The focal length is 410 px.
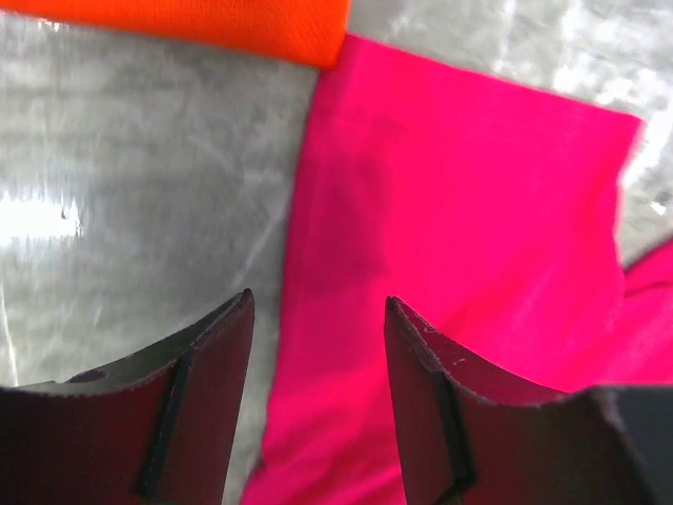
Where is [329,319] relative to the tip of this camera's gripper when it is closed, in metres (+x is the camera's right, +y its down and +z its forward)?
(0.004, 0.009, 0.024)

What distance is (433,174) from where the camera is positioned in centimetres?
16.4

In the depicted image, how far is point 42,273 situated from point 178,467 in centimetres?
8.4

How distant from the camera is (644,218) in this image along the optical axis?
0.780 ft

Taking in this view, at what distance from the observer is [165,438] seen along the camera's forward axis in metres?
0.07

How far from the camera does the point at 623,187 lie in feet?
0.72

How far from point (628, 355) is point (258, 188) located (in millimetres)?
238

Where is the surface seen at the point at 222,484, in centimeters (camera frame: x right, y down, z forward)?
(-3.1, 6.3, 11.1)

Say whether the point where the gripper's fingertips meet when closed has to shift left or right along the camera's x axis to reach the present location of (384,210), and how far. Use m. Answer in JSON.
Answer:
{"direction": "right", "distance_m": 0.025}

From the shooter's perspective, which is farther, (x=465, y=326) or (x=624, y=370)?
(x=624, y=370)

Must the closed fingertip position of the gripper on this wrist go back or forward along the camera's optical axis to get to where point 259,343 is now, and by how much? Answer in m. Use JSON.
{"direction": "forward", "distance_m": 0.020}

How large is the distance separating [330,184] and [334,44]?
47 mm

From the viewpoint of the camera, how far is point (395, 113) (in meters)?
0.15

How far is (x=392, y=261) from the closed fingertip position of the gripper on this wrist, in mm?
41

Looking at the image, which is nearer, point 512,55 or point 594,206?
point 512,55

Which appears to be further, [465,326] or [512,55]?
[465,326]

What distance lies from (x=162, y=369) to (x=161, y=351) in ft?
0.04

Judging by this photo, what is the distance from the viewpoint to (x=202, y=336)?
0.10 meters

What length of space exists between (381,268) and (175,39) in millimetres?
109

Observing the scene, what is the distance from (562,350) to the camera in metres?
0.22

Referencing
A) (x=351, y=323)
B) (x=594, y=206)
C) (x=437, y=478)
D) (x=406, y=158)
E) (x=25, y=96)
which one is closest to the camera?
(x=437, y=478)

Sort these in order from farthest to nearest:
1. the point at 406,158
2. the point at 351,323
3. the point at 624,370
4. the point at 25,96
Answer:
the point at 624,370 > the point at 351,323 > the point at 406,158 > the point at 25,96

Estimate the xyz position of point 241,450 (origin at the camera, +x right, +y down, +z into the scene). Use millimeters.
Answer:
(-44, 91, 191)

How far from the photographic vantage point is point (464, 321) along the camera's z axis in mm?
199

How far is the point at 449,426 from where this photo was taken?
6.6 cm

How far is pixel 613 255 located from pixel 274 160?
182mm

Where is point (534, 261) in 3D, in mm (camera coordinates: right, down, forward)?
(97, 3, 199)
